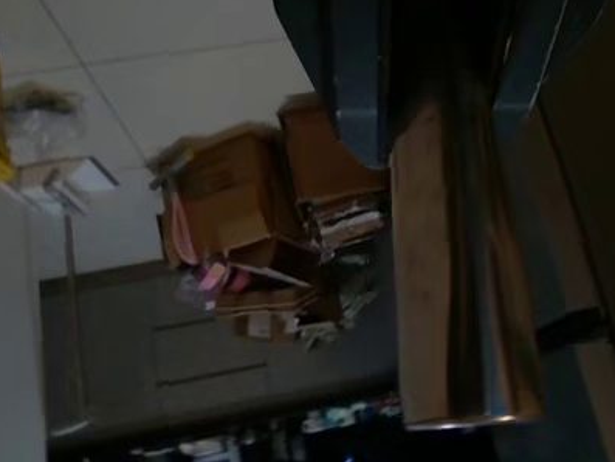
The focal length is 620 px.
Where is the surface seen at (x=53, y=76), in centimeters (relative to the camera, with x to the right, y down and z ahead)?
(-49.4, -30.2, 125.1)

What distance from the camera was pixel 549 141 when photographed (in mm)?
735

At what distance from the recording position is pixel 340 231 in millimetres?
1463

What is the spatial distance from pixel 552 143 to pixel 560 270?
0.16 meters

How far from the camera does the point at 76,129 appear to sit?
4.382ft

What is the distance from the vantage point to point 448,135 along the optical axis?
72 mm

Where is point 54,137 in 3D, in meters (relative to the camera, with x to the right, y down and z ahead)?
(-0.514, -0.192, 1.312)

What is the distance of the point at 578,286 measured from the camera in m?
0.68

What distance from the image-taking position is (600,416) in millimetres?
641

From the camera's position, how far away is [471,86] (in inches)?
2.94

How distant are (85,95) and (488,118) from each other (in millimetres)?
1368

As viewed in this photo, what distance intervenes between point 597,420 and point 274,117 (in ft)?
3.54

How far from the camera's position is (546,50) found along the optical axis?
0.237 feet
